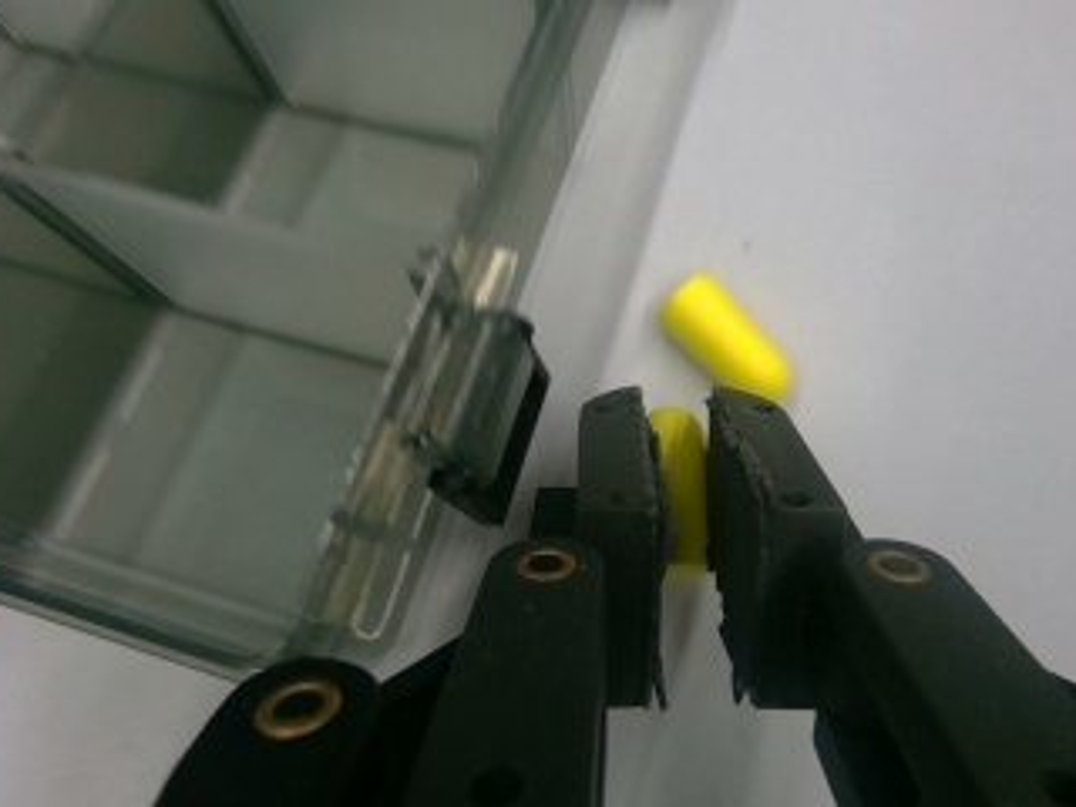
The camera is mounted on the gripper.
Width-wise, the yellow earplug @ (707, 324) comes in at 1.1 cm.
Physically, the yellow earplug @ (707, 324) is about 2.5 cm in length.
